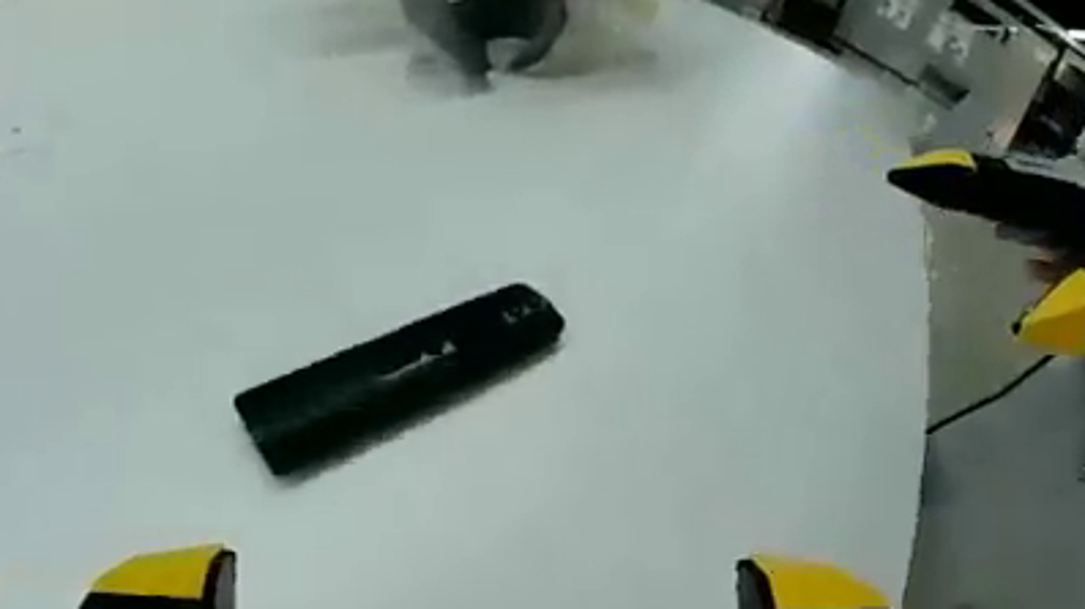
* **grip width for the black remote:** 3.5 cm.
